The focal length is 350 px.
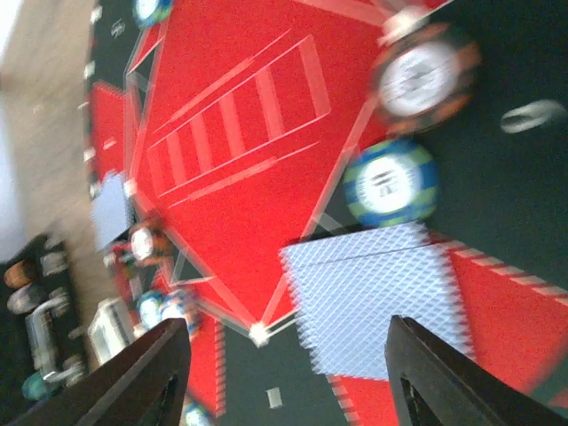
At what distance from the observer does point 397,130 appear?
16.2 centimetres

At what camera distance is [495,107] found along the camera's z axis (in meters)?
0.14

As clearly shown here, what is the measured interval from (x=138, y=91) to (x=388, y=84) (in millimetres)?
250

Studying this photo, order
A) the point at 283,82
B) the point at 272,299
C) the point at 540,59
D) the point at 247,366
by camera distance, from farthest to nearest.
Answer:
1. the point at 247,366
2. the point at 272,299
3. the point at 283,82
4. the point at 540,59

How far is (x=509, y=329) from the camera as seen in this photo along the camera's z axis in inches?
5.51

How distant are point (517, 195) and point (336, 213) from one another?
0.08 metres

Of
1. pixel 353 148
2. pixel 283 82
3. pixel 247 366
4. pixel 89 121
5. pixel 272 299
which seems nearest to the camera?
pixel 353 148

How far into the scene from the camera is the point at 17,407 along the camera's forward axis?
58.9 cm

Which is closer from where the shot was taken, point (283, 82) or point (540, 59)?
point (540, 59)

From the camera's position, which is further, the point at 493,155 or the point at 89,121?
the point at 89,121

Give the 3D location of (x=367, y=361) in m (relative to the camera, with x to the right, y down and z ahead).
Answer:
(0.045, 0.078, 0.181)

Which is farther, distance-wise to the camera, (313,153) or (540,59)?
(313,153)

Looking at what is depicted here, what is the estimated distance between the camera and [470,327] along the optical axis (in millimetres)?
149

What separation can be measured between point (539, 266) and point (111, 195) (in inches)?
14.74

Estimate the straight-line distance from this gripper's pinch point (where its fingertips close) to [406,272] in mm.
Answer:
90

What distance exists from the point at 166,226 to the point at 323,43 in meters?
0.20

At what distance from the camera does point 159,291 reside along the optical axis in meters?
0.33

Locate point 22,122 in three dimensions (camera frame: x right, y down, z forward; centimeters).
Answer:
(-44.6, -15.6, 58.8)

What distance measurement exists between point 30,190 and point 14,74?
20.0 centimetres

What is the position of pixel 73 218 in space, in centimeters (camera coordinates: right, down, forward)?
(-28.9, 0.8, 47.5)

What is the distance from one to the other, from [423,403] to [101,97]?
1.326ft

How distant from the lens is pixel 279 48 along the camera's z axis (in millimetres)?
203

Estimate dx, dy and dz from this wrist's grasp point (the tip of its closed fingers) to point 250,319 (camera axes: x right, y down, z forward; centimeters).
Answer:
(-2.4, 4.2, 15.2)

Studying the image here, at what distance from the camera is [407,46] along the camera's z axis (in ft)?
0.47

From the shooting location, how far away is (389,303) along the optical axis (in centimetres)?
17.1

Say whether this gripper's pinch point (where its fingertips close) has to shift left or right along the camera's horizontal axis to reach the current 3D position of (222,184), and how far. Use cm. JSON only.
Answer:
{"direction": "left", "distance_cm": 4.5}

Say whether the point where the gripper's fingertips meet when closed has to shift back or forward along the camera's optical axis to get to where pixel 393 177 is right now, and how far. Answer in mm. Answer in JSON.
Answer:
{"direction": "forward", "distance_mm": 63}
